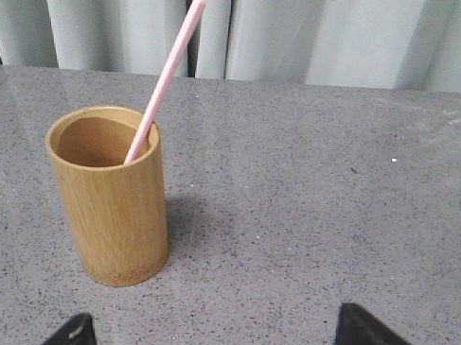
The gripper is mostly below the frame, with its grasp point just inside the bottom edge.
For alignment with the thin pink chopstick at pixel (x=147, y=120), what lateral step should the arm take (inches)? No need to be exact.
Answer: 2 left
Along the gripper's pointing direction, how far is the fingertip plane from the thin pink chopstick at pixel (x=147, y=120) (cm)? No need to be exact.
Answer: 24
